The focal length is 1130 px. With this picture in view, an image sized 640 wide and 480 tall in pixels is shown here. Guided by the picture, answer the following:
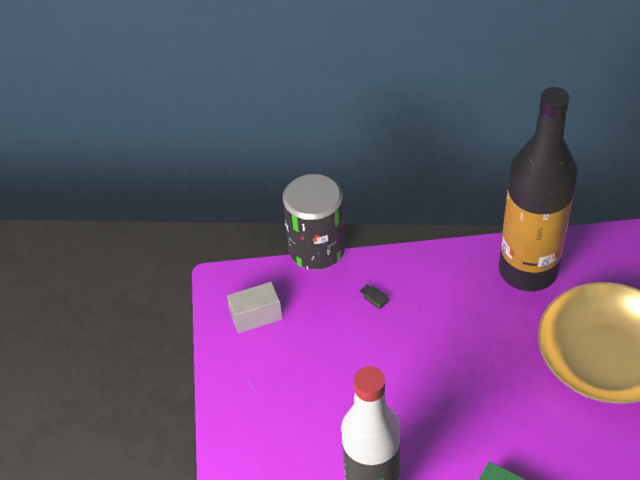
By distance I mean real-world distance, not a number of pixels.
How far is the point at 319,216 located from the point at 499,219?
2.164 ft

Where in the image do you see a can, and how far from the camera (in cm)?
[314, 221], 138.0 cm

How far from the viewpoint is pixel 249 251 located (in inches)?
58.53

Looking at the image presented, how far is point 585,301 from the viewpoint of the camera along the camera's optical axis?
4.546ft

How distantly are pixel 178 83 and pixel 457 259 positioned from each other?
0.56 m

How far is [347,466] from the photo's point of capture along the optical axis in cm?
119.0

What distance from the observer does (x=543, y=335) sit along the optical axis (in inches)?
53.03

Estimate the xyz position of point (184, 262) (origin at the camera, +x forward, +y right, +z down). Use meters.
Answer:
(1.481, -0.177, 0.029)

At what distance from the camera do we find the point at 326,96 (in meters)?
1.75

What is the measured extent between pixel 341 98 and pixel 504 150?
28.3 centimetres

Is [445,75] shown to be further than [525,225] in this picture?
Yes

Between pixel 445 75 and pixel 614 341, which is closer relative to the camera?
pixel 614 341

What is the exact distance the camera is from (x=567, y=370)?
133.9 cm

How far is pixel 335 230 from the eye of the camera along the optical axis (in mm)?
1412

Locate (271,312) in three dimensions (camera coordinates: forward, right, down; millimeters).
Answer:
(1396, -60, 89)

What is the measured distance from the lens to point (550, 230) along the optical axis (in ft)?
4.37

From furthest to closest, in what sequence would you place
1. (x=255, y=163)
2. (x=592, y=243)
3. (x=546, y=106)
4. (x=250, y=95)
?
(x=255, y=163), (x=250, y=95), (x=592, y=243), (x=546, y=106)

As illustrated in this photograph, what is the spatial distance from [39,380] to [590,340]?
66.9 centimetres

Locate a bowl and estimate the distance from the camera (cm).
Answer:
(595, 341), 136.8 cm
